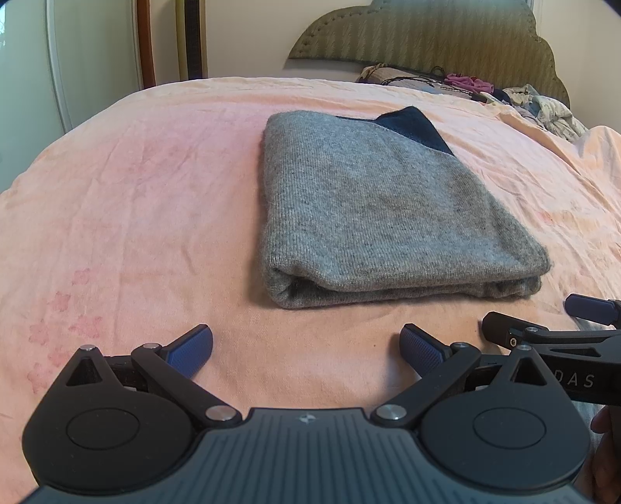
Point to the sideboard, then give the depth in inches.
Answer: This image doesn't seem to have a sideboard in it.
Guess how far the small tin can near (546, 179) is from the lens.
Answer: I can't answer that: there isn't a small tin can in the photo.
